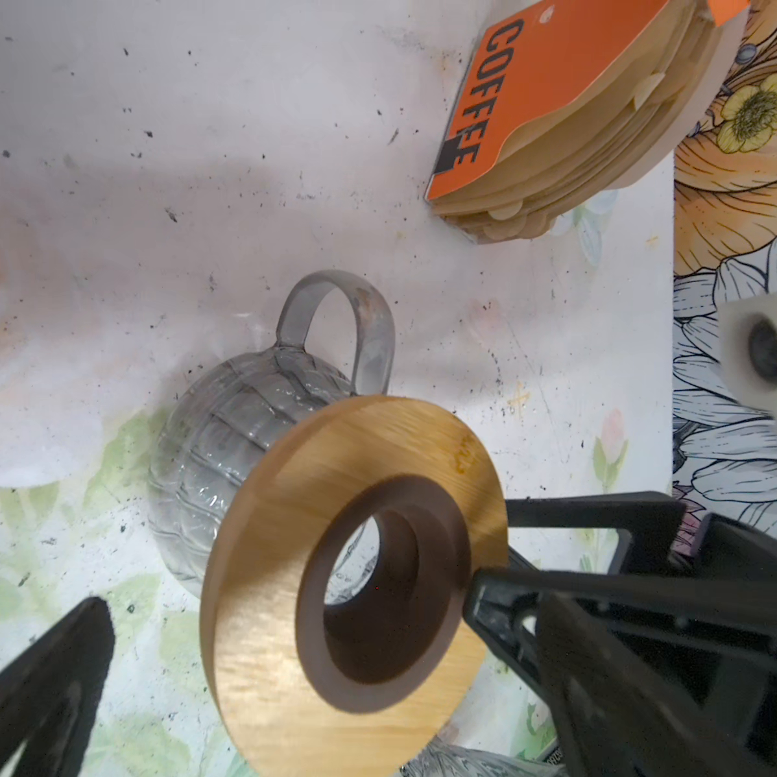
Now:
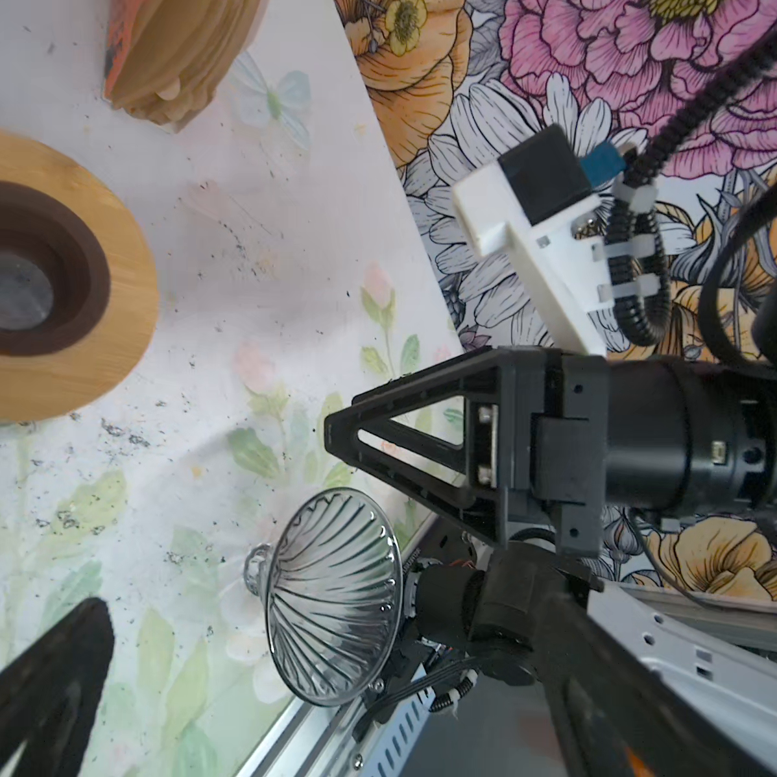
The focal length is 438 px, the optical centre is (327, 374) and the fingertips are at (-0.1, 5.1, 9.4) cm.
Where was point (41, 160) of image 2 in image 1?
[441, 434]
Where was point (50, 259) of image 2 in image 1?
[398, 525]
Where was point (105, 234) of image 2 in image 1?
[482, 523]
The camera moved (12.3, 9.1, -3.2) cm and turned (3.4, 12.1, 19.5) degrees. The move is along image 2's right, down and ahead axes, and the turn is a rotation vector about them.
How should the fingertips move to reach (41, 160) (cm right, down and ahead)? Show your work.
In image 1: (441, 434)
Lens distortion: small
With the camera's turn undone = (441, 434) rotated by (-3.4, -12.1, -19.5) degrees = (365, 433)
Shift in x = 365 - 41 = 324 px
Pixels from centre = 365 - 327 = 38 px
Depth = (focal length × move right - pixels from centre × move ahead) / shift = (438 × 12.3 - 38 × (-3.2)) / 324 = (5387.4 - (-121.6)) / 324 = 5509 / 324 = 17.0 cm
Right of the camera ≈ -11.1 cm
Down from the camera ≈ -7.8 cm
Offset = (right, down, depth) - fingertips = (-11.1, -7.8, 17.0) - (-0.1, 5.1, 9.4) = (-11.0, -12.9, 7.6) cm
Between the fingers? no
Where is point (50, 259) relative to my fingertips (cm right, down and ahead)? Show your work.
In image 1: (398, 525)
Lens distortion: small
With the camera's turn undone = (398, 525) rotated by (-3.4, -12.1, -19.5) degrees = (358, 533)
Shift in x = 358 - 50 = 308 px
Pixels from centre = 358 - 327 = 31 px
Depth = (focal length × move right - pixels from centre × move ahead) / shift = (438 × 12.3 - 31 × (-3.2)) / 308 = (5387.4 - (-99.2)) / 308 = 5486.6 / 308 = 17.8 cm
Right of the camera ≈ -11.2 cm
Down from the camera ≈ -4.4 cm
Offset = (right, down, depth) - fingertips = (-11.2, -4.4, 17.8) - (-0.1, 5.1, 9.4) = (-11.1, -9.5, 8.4) cm
Between the fingers? no
